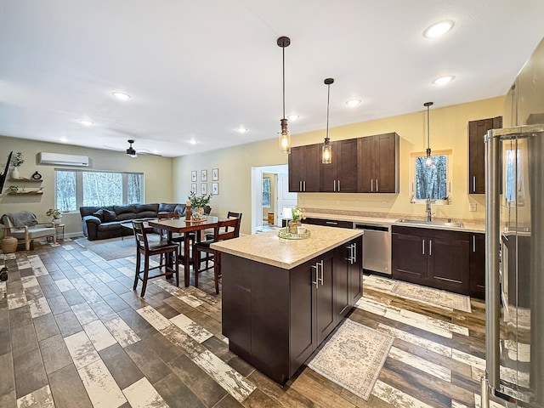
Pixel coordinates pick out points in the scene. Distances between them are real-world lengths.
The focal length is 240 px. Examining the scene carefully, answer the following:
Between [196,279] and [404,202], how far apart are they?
367 centimetres

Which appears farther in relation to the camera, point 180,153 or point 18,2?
point 180,153

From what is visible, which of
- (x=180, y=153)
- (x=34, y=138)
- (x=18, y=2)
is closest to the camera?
(x=18, y=2)

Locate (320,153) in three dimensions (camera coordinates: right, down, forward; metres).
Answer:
(0.96, -0.99, 4.65)

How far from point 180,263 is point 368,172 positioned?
342cm

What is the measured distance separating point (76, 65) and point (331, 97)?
10.1 ft

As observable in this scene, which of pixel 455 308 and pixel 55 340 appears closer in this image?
pixel 55 340

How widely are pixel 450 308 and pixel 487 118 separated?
8.78 ft

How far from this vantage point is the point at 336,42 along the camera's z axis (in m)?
2.16

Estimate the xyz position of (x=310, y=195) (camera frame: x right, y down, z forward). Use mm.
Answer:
(868, -181, 5344)

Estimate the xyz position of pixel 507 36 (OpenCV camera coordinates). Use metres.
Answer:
(2.03, -1.45, 2.05)

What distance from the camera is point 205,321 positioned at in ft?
8.59

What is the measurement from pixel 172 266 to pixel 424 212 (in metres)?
4.38

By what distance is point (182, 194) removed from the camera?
907 centimetres

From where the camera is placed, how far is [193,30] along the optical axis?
2.01 meters

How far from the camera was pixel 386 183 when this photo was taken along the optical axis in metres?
3.94

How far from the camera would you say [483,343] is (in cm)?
222

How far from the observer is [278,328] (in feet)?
5.74

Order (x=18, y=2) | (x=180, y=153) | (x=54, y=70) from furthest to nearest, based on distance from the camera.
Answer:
(x=180, y=153)
(x=54, y=70)
(x=18, y=2)

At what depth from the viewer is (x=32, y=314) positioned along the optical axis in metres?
2.74

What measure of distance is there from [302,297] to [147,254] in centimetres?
239

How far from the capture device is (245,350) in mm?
2004

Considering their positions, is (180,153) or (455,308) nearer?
(455,308)
